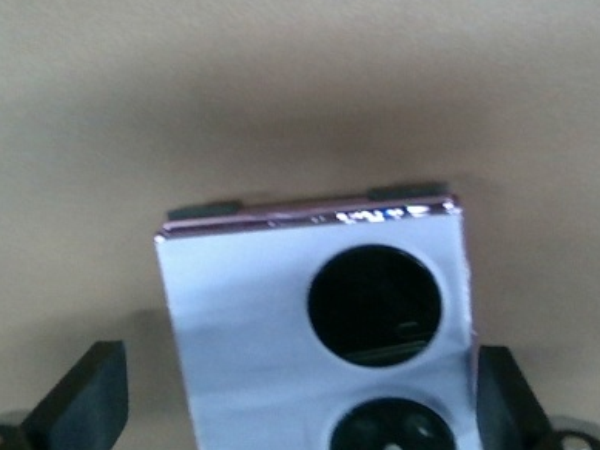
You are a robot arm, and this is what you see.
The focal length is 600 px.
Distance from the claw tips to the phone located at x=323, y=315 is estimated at 27 millimetres.
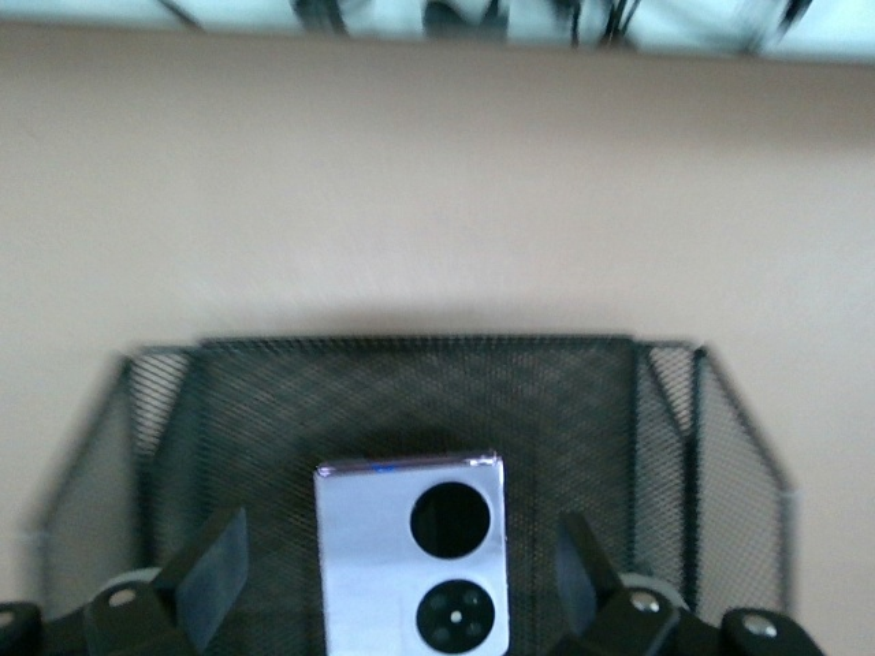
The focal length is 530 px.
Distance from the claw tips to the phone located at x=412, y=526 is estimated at 51 millimetres.
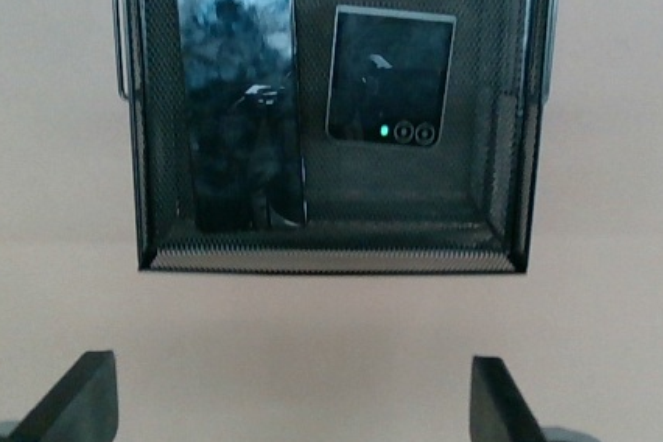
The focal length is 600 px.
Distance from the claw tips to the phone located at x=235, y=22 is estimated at 251 millimetres.
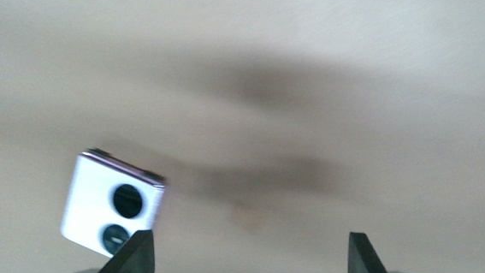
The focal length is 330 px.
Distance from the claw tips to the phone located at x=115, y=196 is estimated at 168 millimetres.
